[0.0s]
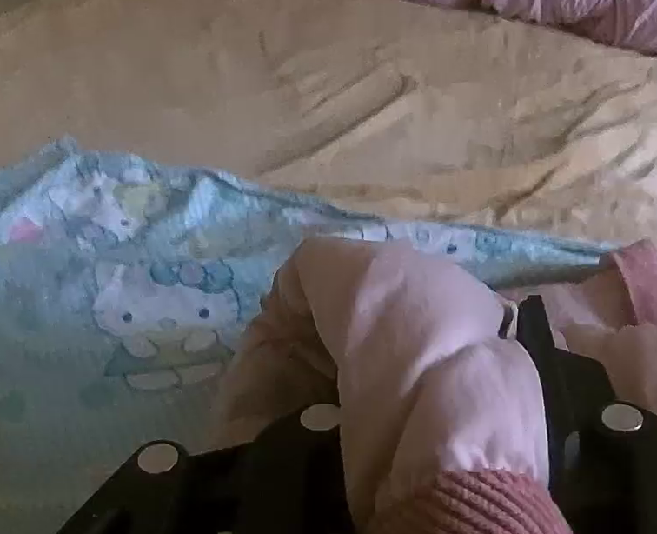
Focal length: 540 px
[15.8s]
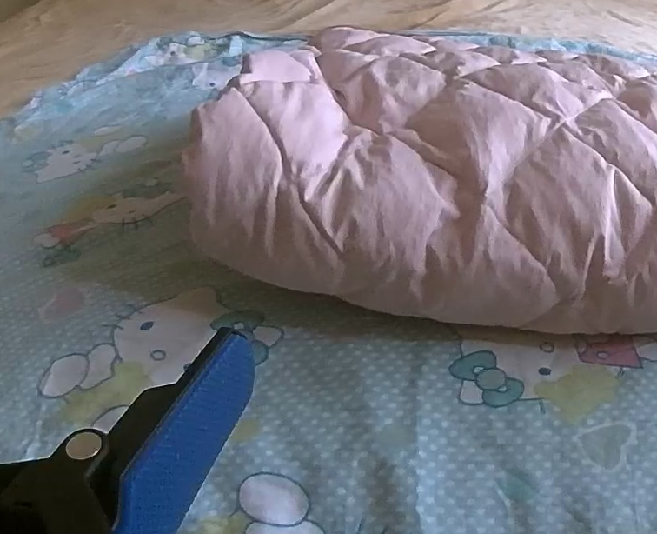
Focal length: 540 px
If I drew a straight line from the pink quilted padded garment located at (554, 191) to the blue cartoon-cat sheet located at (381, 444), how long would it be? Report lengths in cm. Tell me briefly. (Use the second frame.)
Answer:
Looks like 16.0cm.
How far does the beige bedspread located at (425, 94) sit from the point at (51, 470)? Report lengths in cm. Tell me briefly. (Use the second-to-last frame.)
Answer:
They're about 55.0cm apart.
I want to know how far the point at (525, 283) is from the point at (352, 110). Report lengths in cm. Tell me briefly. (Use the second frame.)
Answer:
That's roughly 14.1cm.
